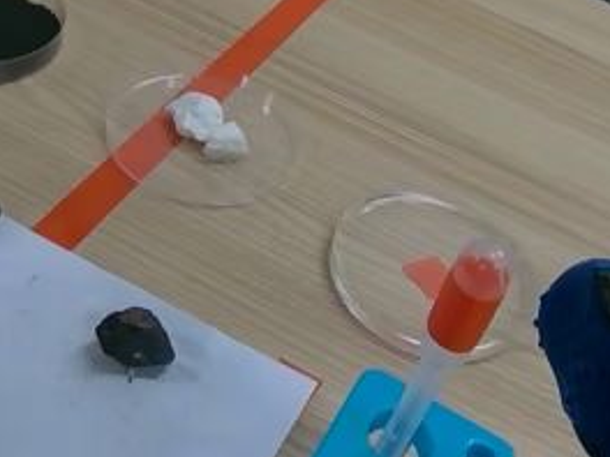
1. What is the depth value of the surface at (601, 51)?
About 56.7 cm.
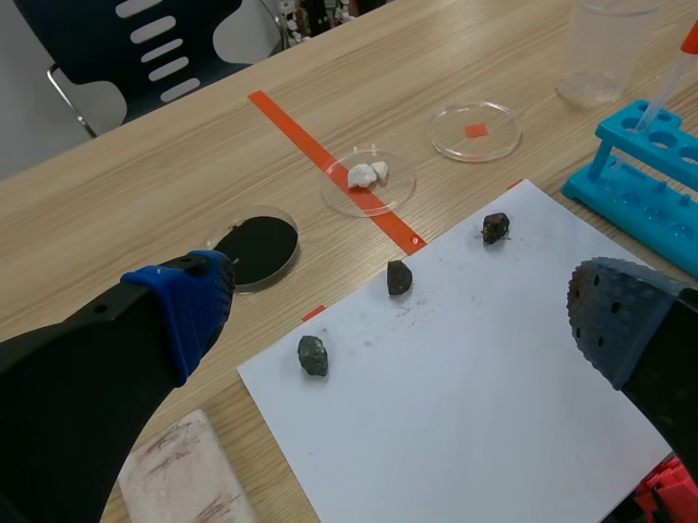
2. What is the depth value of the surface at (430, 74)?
About 51.0 cm.
